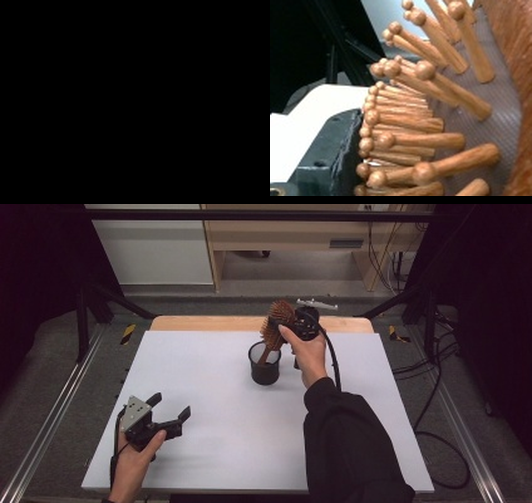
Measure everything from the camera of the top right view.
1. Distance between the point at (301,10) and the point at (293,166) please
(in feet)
From the point at (301,10) to the point at (293,166) it is 4 ft.
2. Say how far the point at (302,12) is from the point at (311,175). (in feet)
distance from the point at (302,12) to the point at (311,175) is roughly 5 ft
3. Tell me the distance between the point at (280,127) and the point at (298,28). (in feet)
Between the point at (280,127) and the point at (298,28), the distance is 4 ft.
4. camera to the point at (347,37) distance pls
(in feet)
The distance from the camera to the point at (347,37) comes out to 5 ft.
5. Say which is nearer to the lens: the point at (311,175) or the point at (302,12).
Between the point at (311,175) and the point at (302,12), the one that comes first in depth is the point at (311,175).
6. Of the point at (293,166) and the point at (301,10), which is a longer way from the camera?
Of the point at (293,166) and the point at (301,10), the more remote from the camera is the point at (301,10).
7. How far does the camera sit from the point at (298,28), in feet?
The depth at the point at (298,28) is 5 ft.
